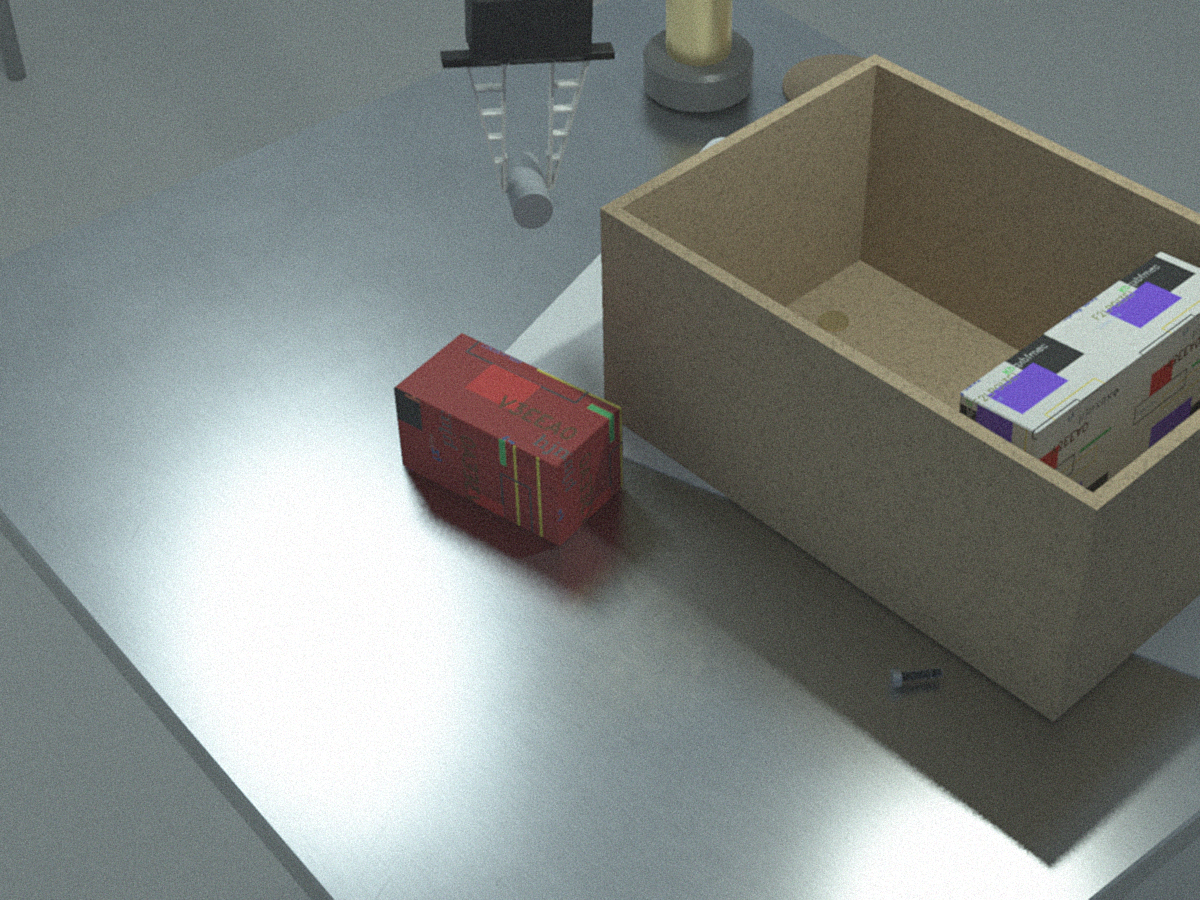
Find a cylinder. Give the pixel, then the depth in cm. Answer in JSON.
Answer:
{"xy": [528, 190], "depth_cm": 134.5}

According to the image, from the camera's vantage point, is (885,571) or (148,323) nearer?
(885,571)

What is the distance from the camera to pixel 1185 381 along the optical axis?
3.985 feet

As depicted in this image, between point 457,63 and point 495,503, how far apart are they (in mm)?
285

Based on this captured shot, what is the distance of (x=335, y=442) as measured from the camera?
4.453 ft

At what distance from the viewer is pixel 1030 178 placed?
1.321 metres

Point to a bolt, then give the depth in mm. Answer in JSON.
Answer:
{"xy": [913, 675], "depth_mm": 1184}

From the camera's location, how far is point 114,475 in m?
1.337

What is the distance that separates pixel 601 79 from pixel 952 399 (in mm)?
486

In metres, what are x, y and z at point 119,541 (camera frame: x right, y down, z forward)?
(-0.309, 0.059, 1.290)

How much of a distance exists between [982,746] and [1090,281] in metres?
0.346

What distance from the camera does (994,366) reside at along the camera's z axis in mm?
1397

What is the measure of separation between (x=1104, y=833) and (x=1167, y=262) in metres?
0.355

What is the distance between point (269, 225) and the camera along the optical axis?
5.066 feet

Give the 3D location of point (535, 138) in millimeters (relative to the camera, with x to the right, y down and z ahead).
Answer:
(-52, -252, 1627)

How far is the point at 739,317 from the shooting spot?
1.204 metres

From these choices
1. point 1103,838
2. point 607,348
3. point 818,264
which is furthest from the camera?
point 818,264

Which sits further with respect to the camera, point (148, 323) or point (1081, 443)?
point (148, 323)

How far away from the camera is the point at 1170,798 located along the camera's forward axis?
44.23 inches
